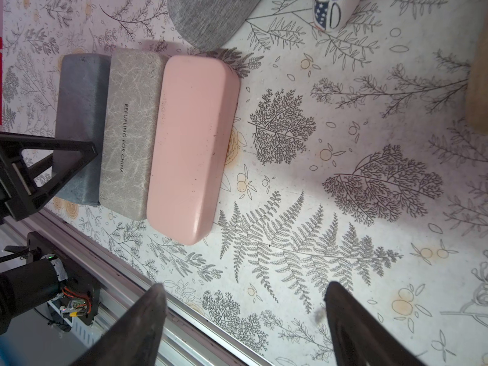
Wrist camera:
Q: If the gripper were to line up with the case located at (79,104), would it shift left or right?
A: Confirmed: left.
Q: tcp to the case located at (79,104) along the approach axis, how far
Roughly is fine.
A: Around 185 mm forward.
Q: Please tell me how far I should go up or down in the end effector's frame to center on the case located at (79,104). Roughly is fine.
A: 55 mm up in the tool frame.
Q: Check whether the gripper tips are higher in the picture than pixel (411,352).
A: Yes.
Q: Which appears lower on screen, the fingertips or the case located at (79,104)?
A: In the picture, the fingertips appear lower than the case located at (79,104).
